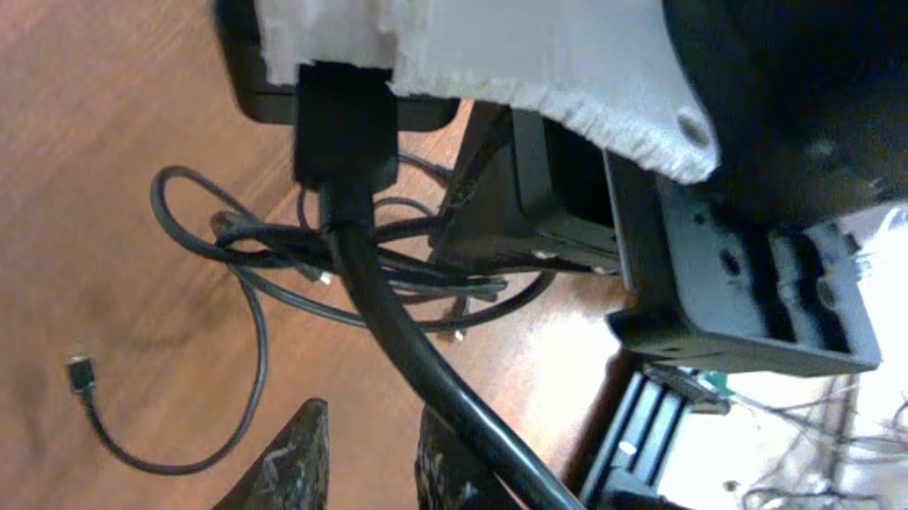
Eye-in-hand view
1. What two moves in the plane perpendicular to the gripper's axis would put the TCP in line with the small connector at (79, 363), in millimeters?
left: 226mm, then down: 182mm
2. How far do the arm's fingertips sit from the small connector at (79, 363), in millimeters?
about 377mm
